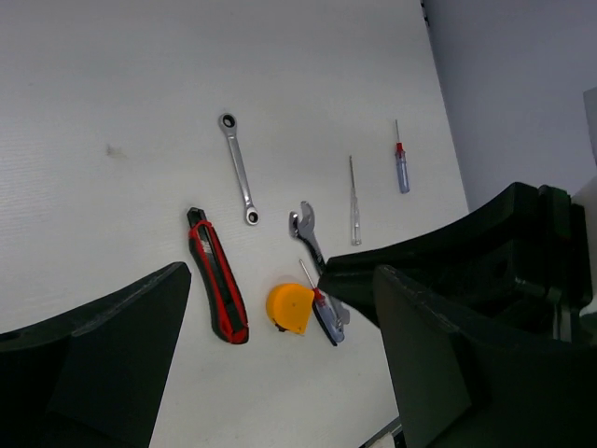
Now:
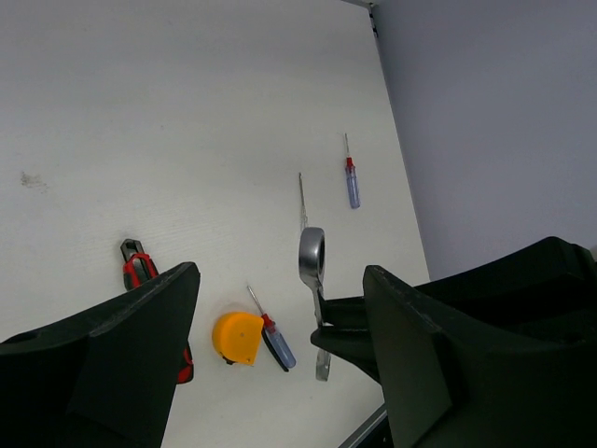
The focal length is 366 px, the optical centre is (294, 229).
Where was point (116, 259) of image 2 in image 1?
[182, 226]
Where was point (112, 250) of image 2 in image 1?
[179, 217]
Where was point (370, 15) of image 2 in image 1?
[422, 4]
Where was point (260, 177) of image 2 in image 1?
[313, 158]
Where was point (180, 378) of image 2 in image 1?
[235, 340]
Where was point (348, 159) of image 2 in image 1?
[398, 144]
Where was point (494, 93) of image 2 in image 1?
[554, 75]
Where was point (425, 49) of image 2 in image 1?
[479, 34]
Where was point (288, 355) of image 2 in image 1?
[337, 329]
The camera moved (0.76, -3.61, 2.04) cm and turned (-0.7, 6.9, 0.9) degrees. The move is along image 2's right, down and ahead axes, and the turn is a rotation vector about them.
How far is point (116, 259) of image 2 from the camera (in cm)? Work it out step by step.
In image 1: (182, 226)
Lens distortion: small
With the camera's turn undone = (182, 226) rotated by (0.7, -6.9, -0.9) degrees = (132, 223)
Disparity in y = 223 - 259 = -36 px
Pixels from centre = 223 - 229 = -6 px
Depth = (focal length * move down - pixels from centre * move ahead) / disparity = (366 * (-3.61) - (-6) * 2.04) / (-36) = (-1321.26 - (-12.24)) / (-36) = -1309.02 / (-36) = 36.4 cm
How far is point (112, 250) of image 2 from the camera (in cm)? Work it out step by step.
In image 1: (179, 217)
Lens distortion: small
With the camera's turn undone = (179, 217) rotated by (0.7, -6.9, -0.9) degrees = (128, 214)
Disparity in y = 214 - 250 = -36 px
Pixels from centre = 214 - 229 = -15 px
Depth = (focal length * move down - pixels from centre * move ahead) / disparity = (366 * (-3.61) - (-15) * 2.04) / (-36) = (-1321.26 - (-30.6)) / (-36) = -1290.66 / (-36) = 35.9 cm
